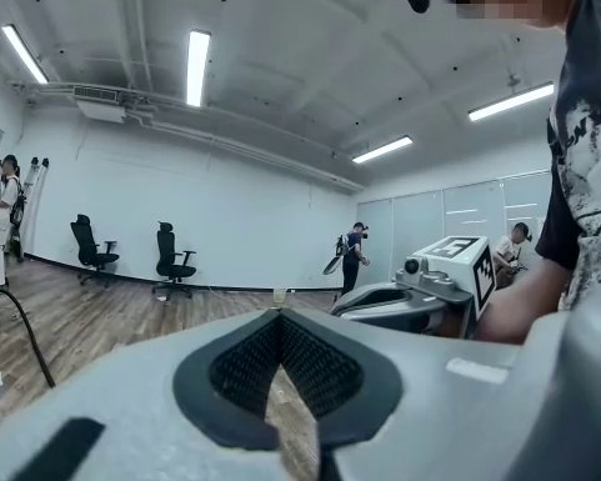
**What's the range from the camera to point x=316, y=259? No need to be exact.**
about 465 cm

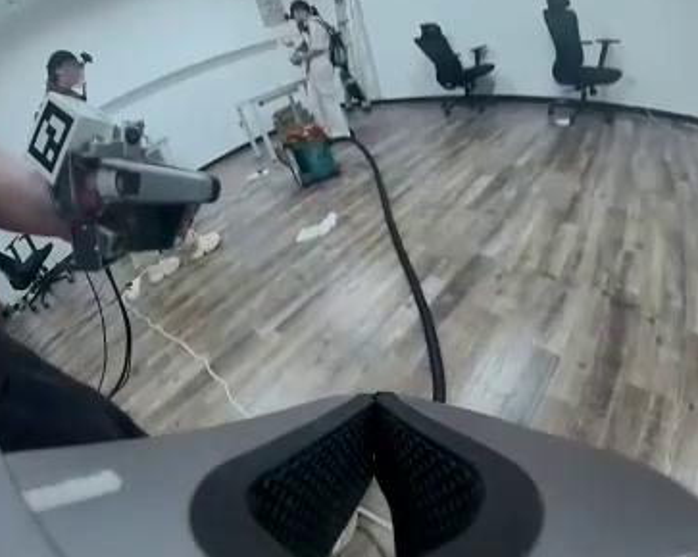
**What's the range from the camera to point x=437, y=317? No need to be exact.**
about 102 cm

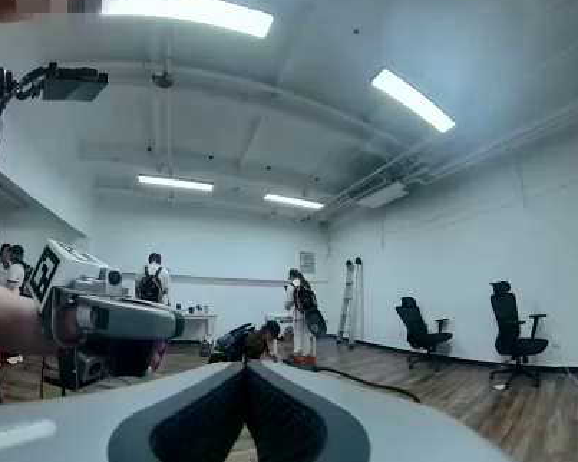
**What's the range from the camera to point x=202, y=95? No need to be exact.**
about 224 cm

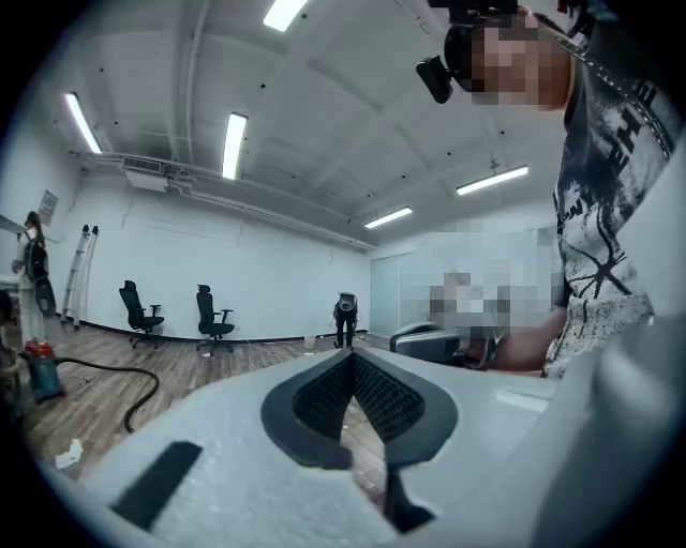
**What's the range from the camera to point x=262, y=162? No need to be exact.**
about 273 cm

